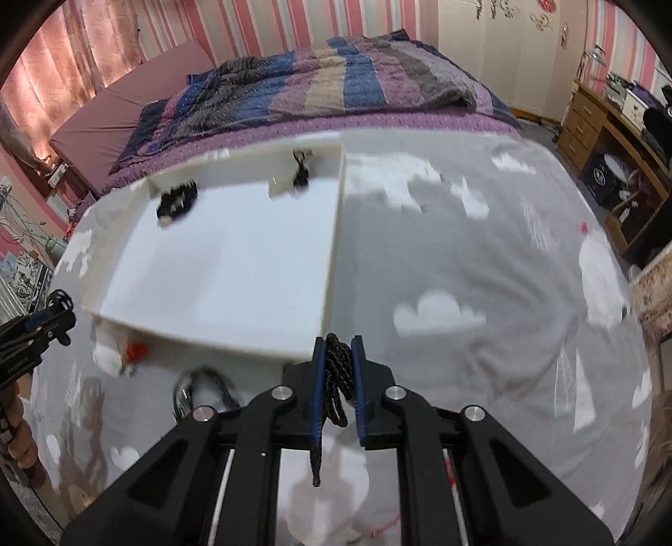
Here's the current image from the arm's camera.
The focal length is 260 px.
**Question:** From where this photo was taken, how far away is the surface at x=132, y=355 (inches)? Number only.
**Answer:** 7.8

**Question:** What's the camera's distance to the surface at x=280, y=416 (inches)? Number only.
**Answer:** 2.6

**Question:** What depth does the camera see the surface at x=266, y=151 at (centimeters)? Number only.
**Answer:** 28.6

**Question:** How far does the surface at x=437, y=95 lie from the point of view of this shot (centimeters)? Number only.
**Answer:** 76.4

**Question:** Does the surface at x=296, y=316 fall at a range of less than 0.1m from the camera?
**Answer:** no

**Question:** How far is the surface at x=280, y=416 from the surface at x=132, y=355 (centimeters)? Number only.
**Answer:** 24.2

